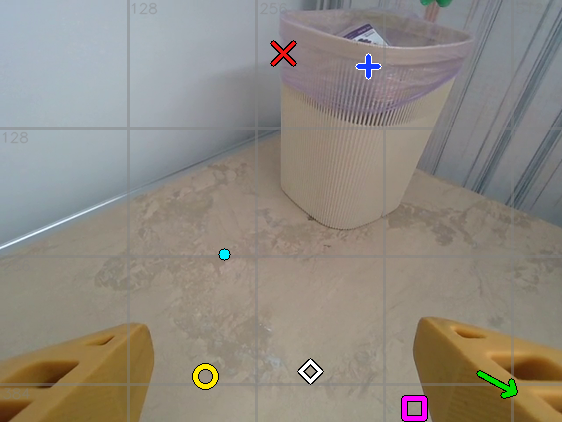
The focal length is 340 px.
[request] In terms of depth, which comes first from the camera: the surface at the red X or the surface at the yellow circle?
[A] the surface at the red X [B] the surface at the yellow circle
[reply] [B] the surface at the yellow circle
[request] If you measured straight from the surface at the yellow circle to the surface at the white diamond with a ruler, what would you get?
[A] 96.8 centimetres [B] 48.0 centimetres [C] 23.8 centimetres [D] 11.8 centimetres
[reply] [D] 11.8 centimetres
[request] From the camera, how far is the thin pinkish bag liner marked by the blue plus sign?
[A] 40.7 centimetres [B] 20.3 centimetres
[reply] [A] 40.7 centimetres
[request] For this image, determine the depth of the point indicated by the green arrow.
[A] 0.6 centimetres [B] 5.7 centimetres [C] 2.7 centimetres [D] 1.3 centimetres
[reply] [B] 5.7 centimetres
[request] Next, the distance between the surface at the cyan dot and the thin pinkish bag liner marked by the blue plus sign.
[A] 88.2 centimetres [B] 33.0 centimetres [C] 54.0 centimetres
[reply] [B] 33.0 centimetres
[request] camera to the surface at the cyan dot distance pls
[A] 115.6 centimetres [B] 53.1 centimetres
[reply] [B] 53.1 centimetres
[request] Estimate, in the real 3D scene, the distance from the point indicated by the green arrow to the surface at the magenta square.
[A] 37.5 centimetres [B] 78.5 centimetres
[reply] [A] 37.5 centimetres
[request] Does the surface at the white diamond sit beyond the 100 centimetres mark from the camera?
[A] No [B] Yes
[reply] [A] No
